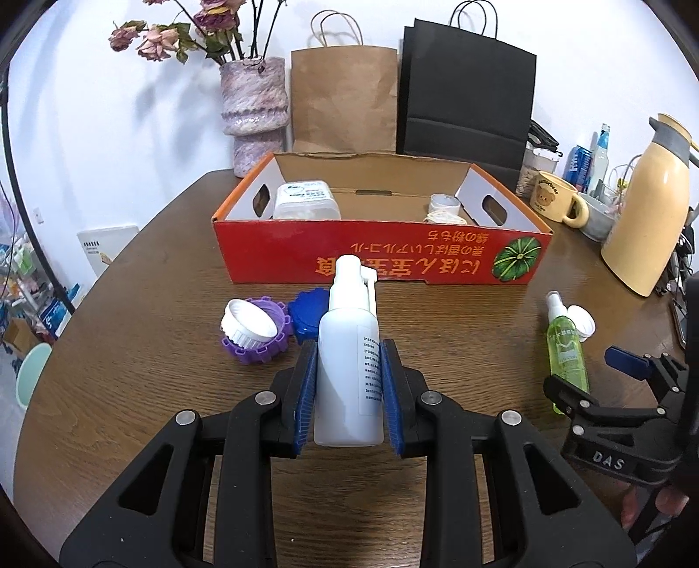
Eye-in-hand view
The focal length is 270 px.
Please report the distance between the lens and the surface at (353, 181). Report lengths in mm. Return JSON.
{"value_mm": 405}
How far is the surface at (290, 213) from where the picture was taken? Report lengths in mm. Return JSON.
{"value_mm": 241}
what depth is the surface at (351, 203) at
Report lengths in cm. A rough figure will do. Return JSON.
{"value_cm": 38}
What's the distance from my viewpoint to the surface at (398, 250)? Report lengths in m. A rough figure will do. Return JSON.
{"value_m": 0.22}
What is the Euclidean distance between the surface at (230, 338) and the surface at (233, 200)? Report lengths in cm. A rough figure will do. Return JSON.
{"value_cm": 14}
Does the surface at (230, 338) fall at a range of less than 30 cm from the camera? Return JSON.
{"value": true}
